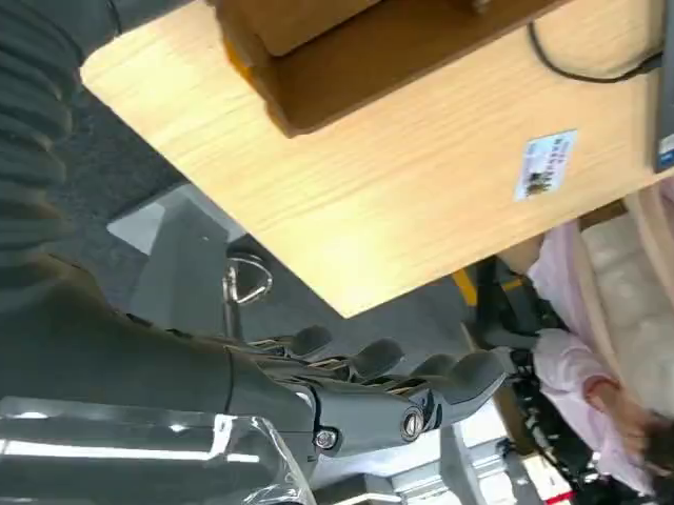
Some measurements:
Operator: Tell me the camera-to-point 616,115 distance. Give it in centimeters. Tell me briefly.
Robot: It's about 42.6 cm away.
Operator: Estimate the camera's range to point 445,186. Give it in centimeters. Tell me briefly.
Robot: It's about 45.8 cm away.
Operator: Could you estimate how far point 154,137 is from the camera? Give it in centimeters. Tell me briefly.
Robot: 35.1 cm.
